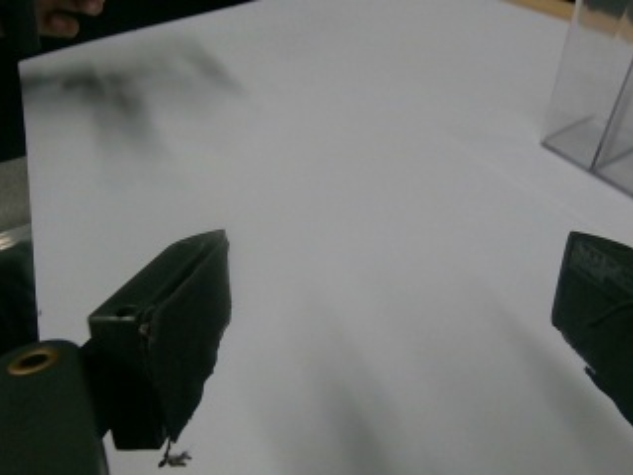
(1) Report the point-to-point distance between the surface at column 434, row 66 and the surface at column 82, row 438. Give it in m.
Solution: 0.395
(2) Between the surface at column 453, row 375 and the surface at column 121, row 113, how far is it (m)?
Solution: 0.352
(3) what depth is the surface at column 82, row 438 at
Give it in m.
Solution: 0.051
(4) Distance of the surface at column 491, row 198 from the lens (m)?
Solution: 0.250
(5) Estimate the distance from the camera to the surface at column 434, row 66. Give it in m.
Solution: 0.378
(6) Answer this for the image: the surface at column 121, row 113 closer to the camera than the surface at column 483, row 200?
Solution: no
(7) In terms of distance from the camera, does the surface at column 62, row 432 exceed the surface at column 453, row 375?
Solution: no
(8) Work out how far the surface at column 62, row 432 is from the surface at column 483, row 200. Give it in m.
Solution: 0.241
